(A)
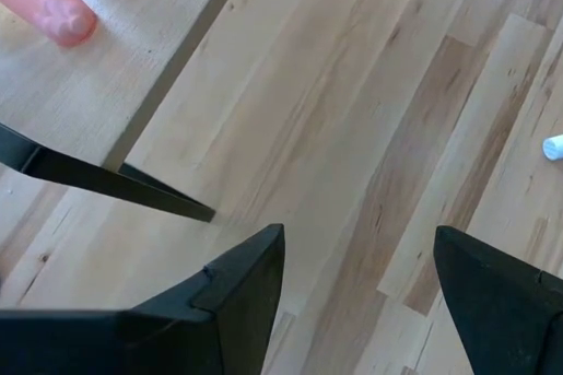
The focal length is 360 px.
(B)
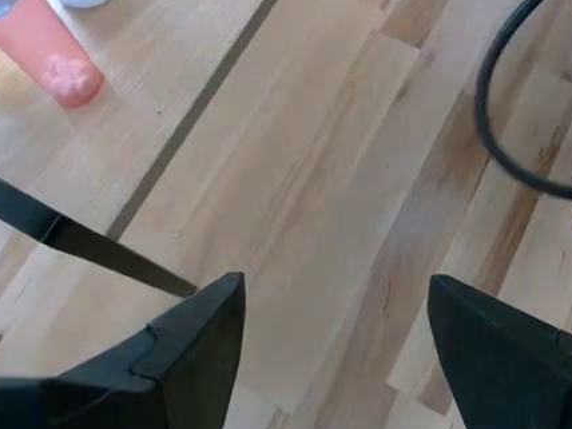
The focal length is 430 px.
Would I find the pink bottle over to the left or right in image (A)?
Left
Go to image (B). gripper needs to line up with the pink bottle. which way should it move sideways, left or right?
Left
